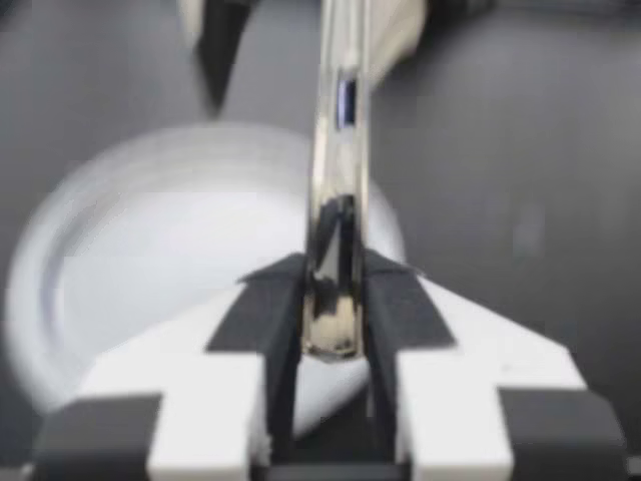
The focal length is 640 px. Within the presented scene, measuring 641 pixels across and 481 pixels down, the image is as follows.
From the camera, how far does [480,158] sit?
43.9 centimetres

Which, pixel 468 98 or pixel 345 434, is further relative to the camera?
pixel 468 98

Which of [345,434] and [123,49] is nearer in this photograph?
[345,434]

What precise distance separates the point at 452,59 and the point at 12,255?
0.330m

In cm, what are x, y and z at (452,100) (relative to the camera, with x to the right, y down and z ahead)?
(8.1, -9.8, 46.1)

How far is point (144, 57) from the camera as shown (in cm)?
46.5

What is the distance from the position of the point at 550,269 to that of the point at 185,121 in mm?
258

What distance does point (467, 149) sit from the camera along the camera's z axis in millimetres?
441

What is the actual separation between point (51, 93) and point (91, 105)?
32 mm

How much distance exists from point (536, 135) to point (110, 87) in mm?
302

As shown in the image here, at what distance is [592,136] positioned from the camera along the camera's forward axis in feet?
1.473

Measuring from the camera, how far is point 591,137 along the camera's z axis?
0.449 metres

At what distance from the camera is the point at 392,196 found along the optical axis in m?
0.416

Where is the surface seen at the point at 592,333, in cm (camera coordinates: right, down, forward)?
(14.7, 5.6, 37.4)

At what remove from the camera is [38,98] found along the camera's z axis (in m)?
0.444

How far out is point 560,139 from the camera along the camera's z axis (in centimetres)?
44.8

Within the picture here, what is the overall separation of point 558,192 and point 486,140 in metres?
0.061

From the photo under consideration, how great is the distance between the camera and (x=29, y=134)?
42.8 cm

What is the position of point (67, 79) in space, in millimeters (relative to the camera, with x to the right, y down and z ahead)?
(-194, -112, 454)

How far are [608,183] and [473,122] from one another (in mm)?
100
